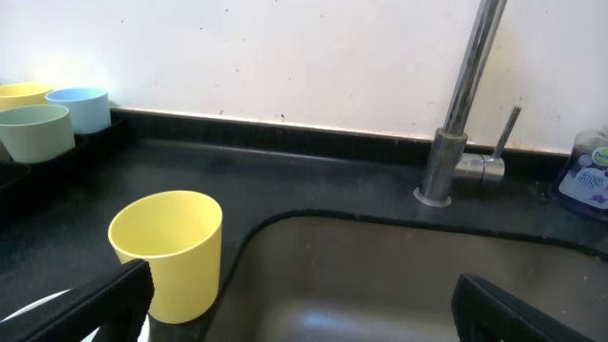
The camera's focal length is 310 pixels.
<question>In this picture, how far from the camera is the soap bottle seen at [588, 180] in inches? No need to be exact.</question>
<answer>16 inches</answer>
<question>In this picture, how far from the camera is the faucet seen at [466, 104] in inches? No need to be exact.</question>
<answer>14 inches</answer>
<question>In this picture, how far from the camera is the spot at [532, 193] in inches? No need to be exact.</question>
<answer>18 inches</answer>
<question>In this picture, how far from the camera is the spot at [140, 162] in inches? No need to be exact.</question>
<answer>18 inches</answer>
<question>In this picture, how far from the camera is the spot at [439, 226] in inches? No need to be exact.</question>
<answer>15 inches</answer>
<question>In this picture, how far from the camera is the spot at [494, 86] in inches? No need to be exact.</question>
<answer>18 inches</answer>
<question>Depth to the spot at [474, 14], please. (Unit: inches) No need to be exact.</question>
<answer>16 inches</answer>
